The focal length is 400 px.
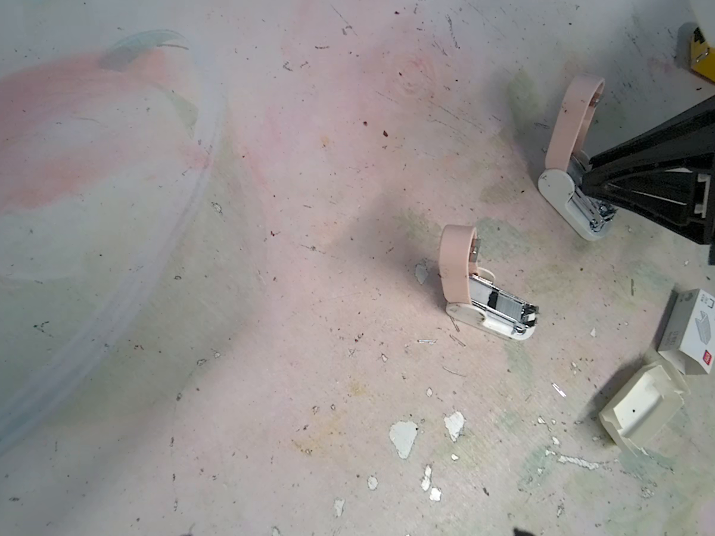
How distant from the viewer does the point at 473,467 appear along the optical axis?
246 mm

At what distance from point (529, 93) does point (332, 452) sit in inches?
11.95

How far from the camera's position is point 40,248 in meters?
0.218

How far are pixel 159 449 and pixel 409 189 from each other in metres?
0.216

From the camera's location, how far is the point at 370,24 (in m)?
0.321

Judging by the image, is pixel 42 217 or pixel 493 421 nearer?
pixel 42 217

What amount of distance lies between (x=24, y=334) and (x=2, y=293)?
0.076 ft

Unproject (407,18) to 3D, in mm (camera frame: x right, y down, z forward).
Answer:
(38, -176, 333)

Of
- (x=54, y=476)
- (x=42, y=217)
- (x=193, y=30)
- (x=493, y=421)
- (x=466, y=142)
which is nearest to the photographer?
(x=54, y=476)

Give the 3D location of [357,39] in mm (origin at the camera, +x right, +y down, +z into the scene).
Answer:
(-1, -153, 314)

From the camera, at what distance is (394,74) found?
1.031ft

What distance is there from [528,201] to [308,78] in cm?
18.2

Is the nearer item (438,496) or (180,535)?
(180,535)

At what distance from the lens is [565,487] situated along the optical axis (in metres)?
0.259

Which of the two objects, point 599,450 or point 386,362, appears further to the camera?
point 599,450

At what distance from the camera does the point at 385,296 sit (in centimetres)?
26.3

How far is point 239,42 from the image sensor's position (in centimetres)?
28.8

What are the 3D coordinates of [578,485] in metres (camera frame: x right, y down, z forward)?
(0.151, 0.139, 0.262)

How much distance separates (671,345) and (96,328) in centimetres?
37.5

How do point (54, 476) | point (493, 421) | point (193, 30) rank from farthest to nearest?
point (193, 30) → point (493, 421) → point (54, 476)

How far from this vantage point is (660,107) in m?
0.382

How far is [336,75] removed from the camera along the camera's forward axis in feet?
0.986

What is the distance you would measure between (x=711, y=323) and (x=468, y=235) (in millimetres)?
218
